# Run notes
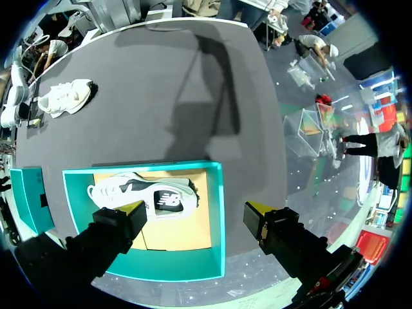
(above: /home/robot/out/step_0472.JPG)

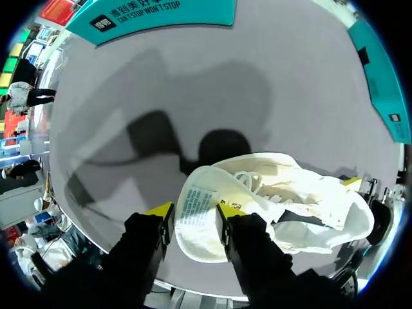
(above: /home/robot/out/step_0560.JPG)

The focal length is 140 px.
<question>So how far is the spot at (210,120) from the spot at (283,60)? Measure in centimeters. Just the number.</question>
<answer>16.1</answer>
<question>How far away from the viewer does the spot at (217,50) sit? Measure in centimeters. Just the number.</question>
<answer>16.6</answer>
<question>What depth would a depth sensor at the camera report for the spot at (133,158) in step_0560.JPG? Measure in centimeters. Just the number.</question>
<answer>20.8</answer>
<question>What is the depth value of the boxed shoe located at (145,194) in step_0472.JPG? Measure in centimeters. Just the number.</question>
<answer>25.8</answer>
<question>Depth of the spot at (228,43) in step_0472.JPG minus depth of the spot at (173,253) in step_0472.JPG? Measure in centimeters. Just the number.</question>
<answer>6.0</answer>
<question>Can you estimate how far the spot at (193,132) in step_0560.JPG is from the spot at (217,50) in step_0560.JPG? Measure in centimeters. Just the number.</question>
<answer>13.7</answer>
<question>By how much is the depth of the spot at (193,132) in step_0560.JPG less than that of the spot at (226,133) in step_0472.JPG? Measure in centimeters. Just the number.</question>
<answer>20.0</answer>
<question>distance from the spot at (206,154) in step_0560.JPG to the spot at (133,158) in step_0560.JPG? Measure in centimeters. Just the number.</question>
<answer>12.2</answer>
